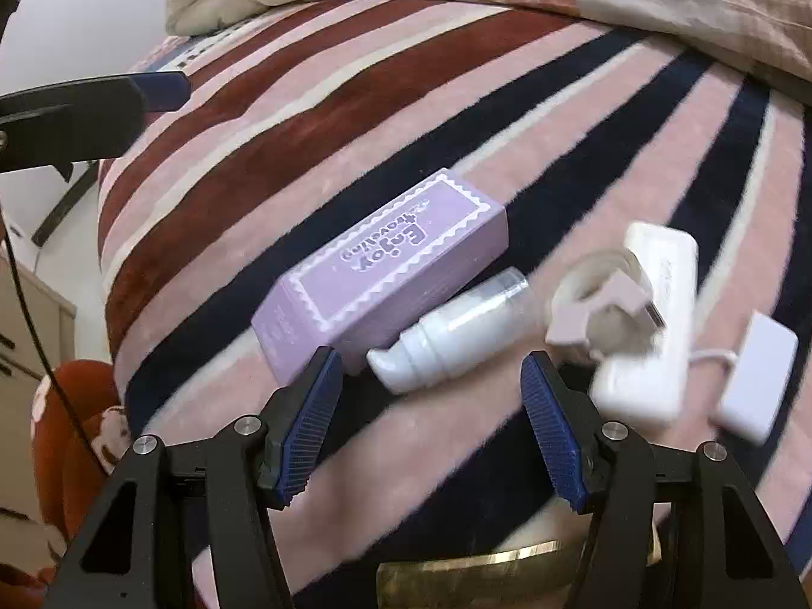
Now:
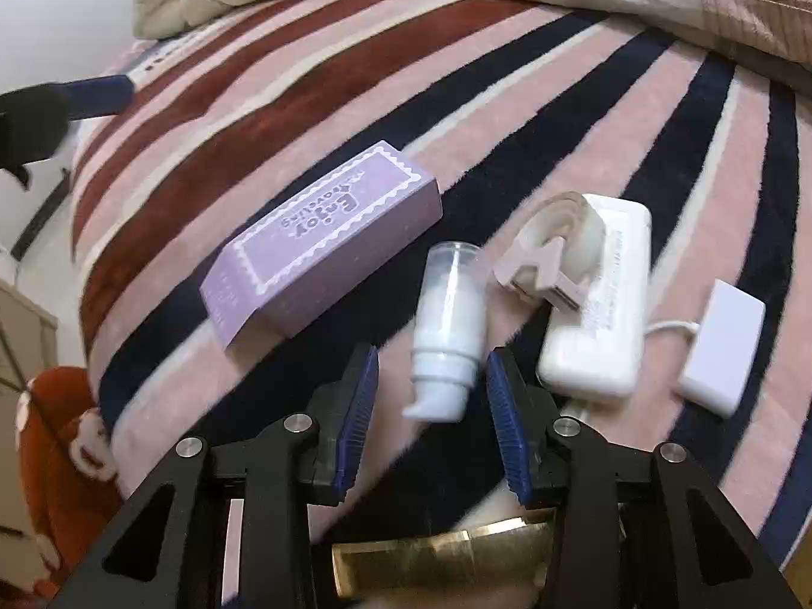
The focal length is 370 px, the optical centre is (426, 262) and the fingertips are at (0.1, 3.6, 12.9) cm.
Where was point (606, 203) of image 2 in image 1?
[655, 233]
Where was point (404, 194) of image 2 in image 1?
[474, 225]
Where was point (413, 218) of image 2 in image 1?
[482, 249]
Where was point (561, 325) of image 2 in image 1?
[613, 354]
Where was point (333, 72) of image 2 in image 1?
[378, 80]
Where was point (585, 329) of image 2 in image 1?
[635, 358]
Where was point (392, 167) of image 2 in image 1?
[458, 197]
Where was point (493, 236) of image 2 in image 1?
[546, 259]
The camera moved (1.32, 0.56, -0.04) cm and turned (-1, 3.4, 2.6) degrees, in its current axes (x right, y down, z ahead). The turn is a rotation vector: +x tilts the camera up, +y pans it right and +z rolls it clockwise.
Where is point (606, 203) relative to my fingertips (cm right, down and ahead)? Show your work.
In image 1: (655, 233)
Lens distortion: too large to triangulate
Depth by eye ≈ 13.9 cm
Right of the camera ≈ 7.5 cm
Down from the camera ≈ -2.4 cm
From the fingertips = (right, down, depth) − fingertips = (7.5, -2.4, 13.9) − (0.1, 3.6, 12.9) = (7.4, -6.0, 1.0) cm
Between the fingers? no
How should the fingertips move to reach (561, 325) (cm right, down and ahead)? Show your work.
In image 1: (613, 354)
Lens distortion: too large to triangulate
Depth by eye ≈ 11.5 cm
Right of the camera ≈ 4.5 cm
Down from the camera ≈ 2.1 cm
From the fingertips = (right, down, depth) − fingertips = (4.5, 2.1, 11.5) − (0.1, 3.6, 12.9) = (4.4, -1.5, -1.4) cm
Between the fingers? no
